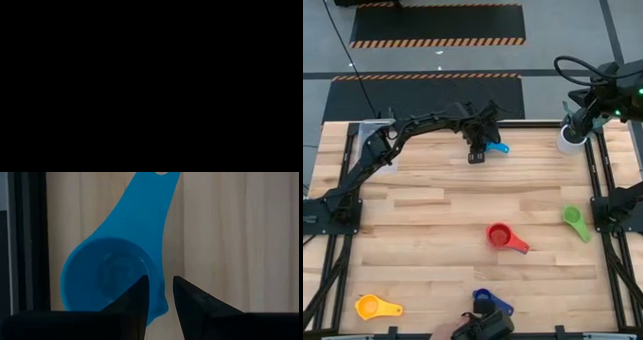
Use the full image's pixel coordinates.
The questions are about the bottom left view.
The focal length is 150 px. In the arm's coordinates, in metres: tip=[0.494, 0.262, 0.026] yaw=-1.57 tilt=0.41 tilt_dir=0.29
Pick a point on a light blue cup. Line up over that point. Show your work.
Light blue cup: at (109, 282)
Where the gripper would land: (165, 280)
Gap right in the image ≈ -0.047 m
Gap up in the image ≈ -0.001 m
Image right, in the arm's axes = (cos(yaw), sin(yaw)) = (cos(-1.57), sin(-1.57)) = (0.001, -1.000)
Image up, in the arm's axes = (-sin(yaw), cos(yaw)) = (1.000, 0.001)
Move = gap right × image right + gap up × image up = -0.047 × (0.001, -1.000) + (-0.001) × (1.000, 0.001) = (-0.001, 0.047) m
Goal = tip + move = (0.494, 0.262) + (-0.001, 0.047) = (0.493, 0.309) m
Length of the move = √((-0.001)² + 0.047²) = 0.047 m
Lined up before moving (within 0.02 m)? 0.047 ≥ 0.02, so no
